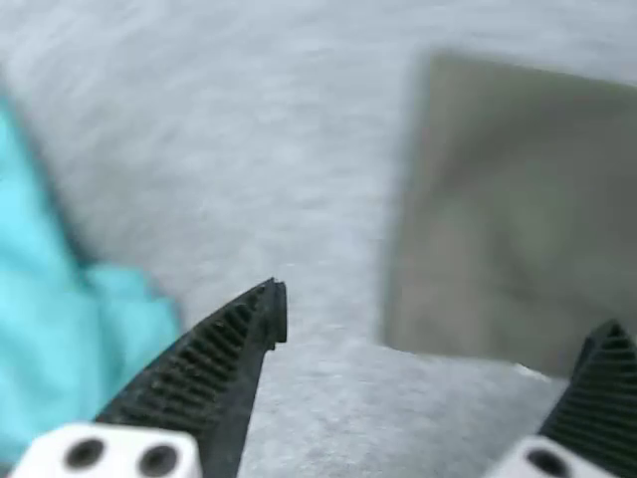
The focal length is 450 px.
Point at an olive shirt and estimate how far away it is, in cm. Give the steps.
Location: (508, 213)
Edge pixels: (500, 359), (549, 70)
Apparent size = sqrt((549 - 500)^2 + (359 - 70)^2) = 293 px
Physical size: about 15.8 cm
Distance from the camera = focal length * physical size / apparent size = 450 * 15.8 / 293 = 24.3 cm
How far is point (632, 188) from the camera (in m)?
0.241
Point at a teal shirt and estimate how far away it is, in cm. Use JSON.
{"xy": [60, 330], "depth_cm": 24.9}
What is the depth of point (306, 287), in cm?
25.6
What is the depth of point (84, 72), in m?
0.233
